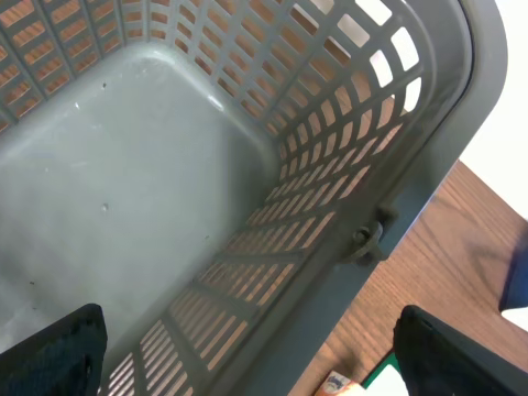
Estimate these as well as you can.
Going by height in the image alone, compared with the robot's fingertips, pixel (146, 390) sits lower.
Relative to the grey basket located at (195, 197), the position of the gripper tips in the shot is lower.
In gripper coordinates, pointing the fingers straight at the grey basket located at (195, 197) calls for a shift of 2.3 inches left and 3.8 inches down.
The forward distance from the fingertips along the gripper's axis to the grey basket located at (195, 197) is 10.9 inches.
